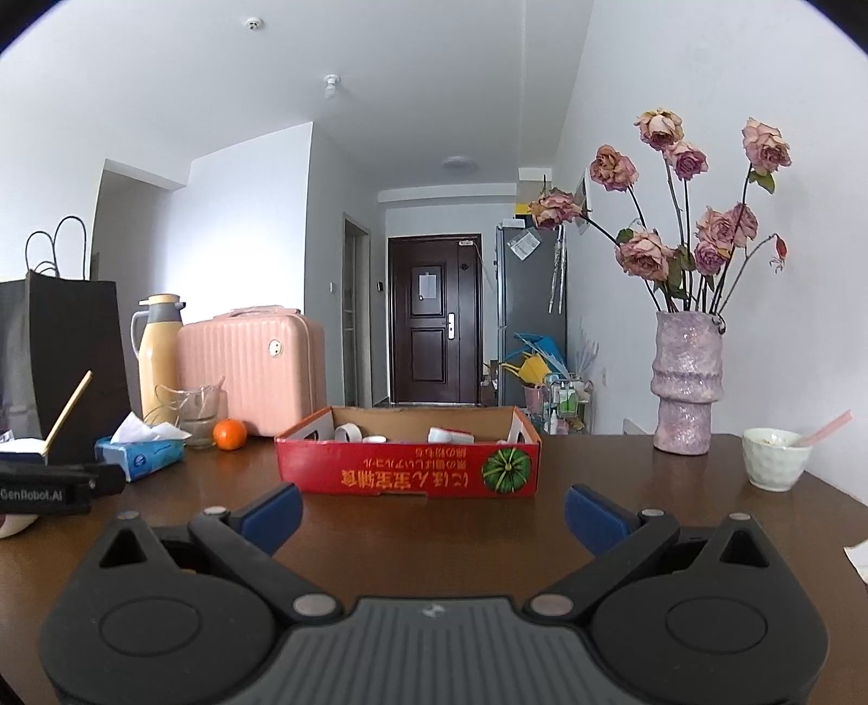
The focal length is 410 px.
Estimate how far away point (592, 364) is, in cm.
218.6
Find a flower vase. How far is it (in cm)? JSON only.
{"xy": [688, 363], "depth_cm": 56.0}
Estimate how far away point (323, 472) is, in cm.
47.9
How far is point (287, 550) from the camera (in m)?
0.345
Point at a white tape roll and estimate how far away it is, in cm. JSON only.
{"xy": [353, 429], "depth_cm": 65.7}
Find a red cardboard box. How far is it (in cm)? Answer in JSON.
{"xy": [314, 461], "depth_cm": 47.6}
